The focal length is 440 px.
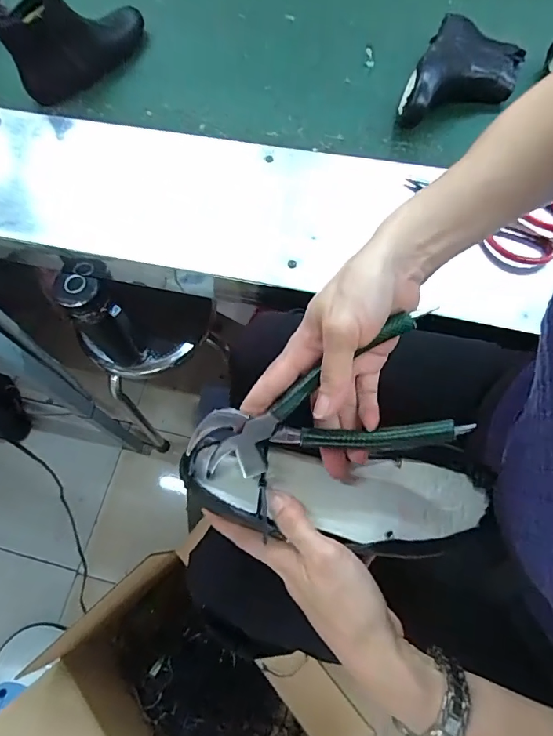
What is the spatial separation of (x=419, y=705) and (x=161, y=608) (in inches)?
38.19

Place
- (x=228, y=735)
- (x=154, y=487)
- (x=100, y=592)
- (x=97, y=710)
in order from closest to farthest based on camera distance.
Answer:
(x=97, y=710) < (x=228, y=735) < (x=100, y=592) < (x=154, y=487)

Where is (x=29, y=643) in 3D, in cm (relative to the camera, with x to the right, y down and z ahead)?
(-59.3, 65.9, 106.2)

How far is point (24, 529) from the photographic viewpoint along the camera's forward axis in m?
1.18

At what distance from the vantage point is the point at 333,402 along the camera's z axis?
277 millimetres

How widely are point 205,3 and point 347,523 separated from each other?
0.97m

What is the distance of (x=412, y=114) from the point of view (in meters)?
0.63

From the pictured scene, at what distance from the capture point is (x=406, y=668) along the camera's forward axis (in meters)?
0.26

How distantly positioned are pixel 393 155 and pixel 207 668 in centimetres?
115.3

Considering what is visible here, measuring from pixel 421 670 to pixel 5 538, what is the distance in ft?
4.09

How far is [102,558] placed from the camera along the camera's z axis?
1233 millimetres

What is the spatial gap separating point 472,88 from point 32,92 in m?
0.69

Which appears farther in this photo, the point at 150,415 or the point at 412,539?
the point at 150,415

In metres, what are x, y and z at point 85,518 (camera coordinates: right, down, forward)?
(-0.521, 0.409, 1.201)

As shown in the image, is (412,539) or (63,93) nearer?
(412,539)

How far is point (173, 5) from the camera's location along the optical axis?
83.3 centimetres

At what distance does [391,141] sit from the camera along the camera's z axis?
2.148 ft

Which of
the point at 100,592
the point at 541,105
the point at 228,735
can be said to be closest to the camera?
the point at 541,105

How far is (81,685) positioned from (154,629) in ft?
0.66

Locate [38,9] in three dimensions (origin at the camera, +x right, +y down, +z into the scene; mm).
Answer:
(-340, -512, 599)

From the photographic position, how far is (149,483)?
1428 millimetres

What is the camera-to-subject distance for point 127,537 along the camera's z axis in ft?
4.29

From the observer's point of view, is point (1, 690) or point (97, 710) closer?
point (97, 710)
